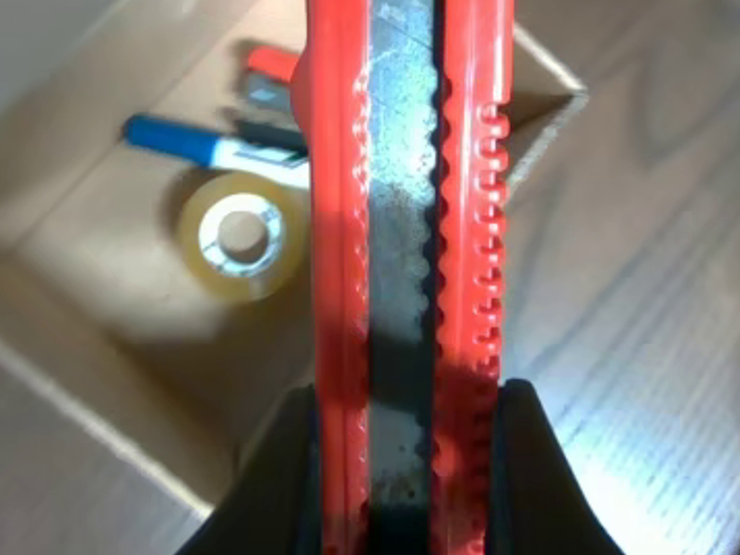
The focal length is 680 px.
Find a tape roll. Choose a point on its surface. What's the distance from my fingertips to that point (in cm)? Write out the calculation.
Where the fingertips would meet: pixel (379, 424), depth ≈ 9.5 cm
Tape roll: pixel (241, 272), depth ≈ 29.2 cm
Ahead = object depth - fingertip depth = 29.2 - 9.5 = 19.7 cm
Right of the fingertips ≈ -6.2 cm
Down from the fingertips ≈ 0.3 cm
Total distance = √(ahead² + right² + down²) = √(19.7² + (-6.2)² + 0.3²) = 20.7 cm
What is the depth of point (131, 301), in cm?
29.6
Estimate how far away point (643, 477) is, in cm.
33.9
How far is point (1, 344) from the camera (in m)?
0.20
